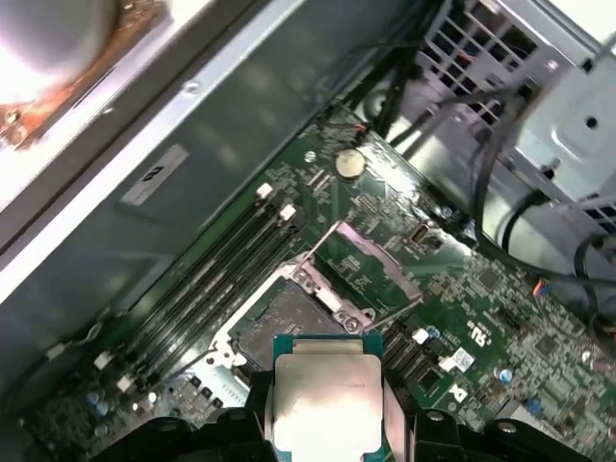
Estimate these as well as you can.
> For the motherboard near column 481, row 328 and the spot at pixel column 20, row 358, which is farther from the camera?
motherboard near column 481, row 328
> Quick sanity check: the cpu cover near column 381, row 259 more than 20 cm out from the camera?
Yep
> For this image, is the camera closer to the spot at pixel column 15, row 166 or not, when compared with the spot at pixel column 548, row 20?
Nope
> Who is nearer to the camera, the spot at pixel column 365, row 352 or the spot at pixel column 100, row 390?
spot at pixel column 365, row 352
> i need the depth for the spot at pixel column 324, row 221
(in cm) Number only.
26.1
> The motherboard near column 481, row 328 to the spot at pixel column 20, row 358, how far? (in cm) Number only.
26.7
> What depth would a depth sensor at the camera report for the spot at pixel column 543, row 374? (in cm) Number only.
25.4
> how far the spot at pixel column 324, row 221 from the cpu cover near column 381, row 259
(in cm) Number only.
4.6
